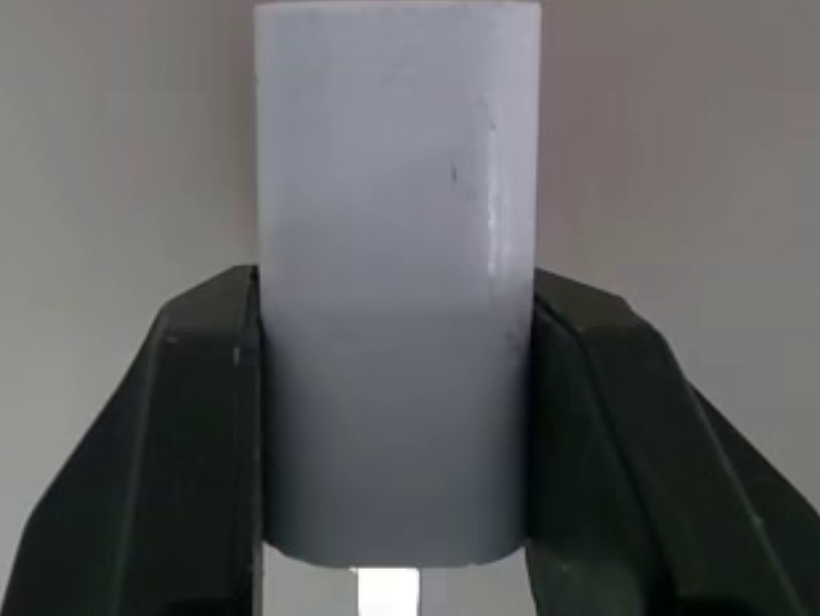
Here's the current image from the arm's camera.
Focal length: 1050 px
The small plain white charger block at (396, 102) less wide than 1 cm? No.
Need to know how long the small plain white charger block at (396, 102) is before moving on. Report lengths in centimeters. 4.5 cm.
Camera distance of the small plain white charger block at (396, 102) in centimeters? 8.1 cm.
